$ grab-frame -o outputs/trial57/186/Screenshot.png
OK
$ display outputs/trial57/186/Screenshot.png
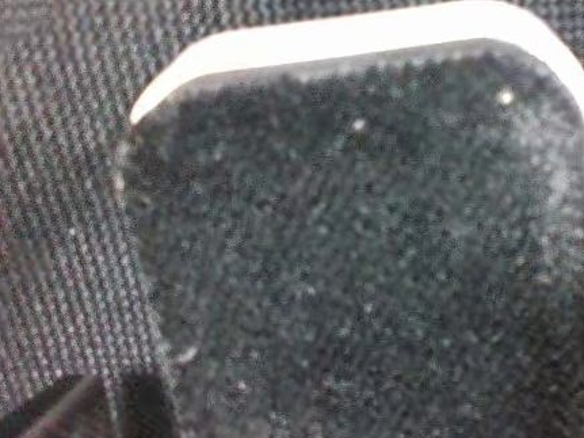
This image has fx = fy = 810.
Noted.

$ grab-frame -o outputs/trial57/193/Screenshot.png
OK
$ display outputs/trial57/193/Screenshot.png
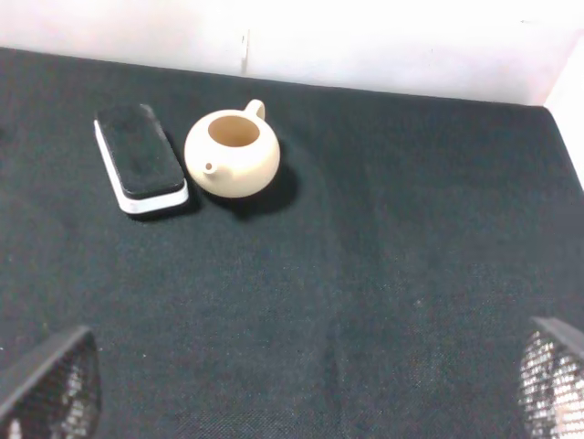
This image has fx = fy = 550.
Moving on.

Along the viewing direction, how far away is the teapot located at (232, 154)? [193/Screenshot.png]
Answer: The distance between the lens and the teapot located at (232, 154) is 0.47 meters.
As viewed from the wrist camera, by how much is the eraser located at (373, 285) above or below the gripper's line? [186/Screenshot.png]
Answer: The TCP, moving up or down in the tool frame to center on the eraser located at (373, 285), needs to go 0.03 meters up.
